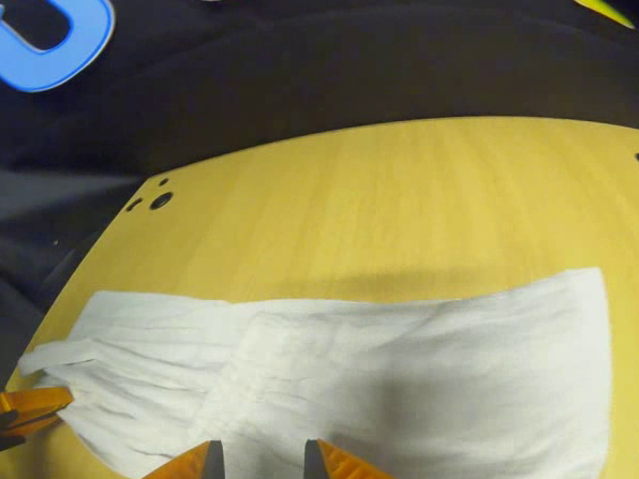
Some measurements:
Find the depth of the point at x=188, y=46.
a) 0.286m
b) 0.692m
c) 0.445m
c
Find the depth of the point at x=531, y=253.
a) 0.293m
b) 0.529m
a
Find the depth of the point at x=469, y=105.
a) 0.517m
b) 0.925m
a
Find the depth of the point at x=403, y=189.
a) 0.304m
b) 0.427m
b
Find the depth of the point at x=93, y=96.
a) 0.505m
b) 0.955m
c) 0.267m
a
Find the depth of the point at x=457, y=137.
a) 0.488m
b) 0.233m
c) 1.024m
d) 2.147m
a
